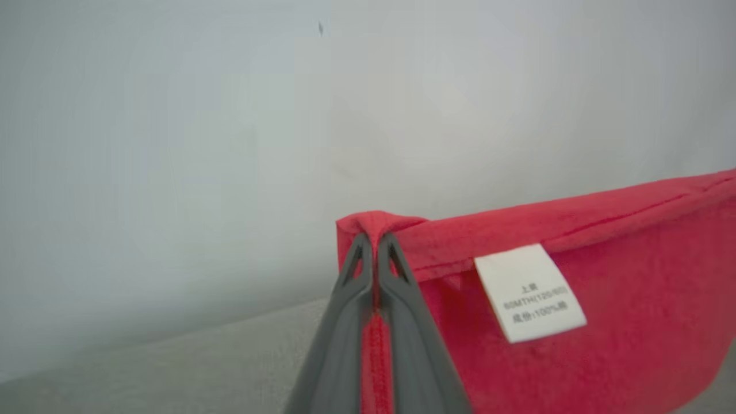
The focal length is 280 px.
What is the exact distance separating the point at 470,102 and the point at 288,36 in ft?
0.740

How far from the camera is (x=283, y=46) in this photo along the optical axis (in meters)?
0.274

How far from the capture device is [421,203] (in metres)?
0.428

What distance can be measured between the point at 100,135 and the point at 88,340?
30.6cm

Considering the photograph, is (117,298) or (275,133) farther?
(117,298)

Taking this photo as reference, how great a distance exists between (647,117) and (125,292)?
84.5 centimetres

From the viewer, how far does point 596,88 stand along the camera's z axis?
398 mm

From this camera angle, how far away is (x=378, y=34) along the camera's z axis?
0.289 metres

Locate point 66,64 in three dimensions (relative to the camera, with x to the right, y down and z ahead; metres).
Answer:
(-0.266, -0.120, 0.236)

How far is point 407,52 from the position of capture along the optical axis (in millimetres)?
307

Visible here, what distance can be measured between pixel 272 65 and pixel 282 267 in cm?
27.8

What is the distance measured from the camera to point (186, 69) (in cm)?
26.3

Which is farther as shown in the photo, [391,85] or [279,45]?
[391,85]

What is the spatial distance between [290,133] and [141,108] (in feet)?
0.468

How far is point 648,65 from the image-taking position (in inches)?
15.70

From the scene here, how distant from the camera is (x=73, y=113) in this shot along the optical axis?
257 mm

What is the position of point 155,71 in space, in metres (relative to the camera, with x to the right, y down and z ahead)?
(-0.197, -0.120, 0.258)

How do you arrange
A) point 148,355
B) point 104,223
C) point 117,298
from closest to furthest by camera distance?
point 148,355 → point 104,223 → point 117,298

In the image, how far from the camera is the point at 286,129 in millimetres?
318

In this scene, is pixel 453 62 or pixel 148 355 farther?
pixel 453 62

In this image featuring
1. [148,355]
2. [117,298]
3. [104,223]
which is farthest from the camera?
[117,298]

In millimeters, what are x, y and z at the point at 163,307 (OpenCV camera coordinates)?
(-298, 158, 407)

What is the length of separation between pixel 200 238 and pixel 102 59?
0.215 m
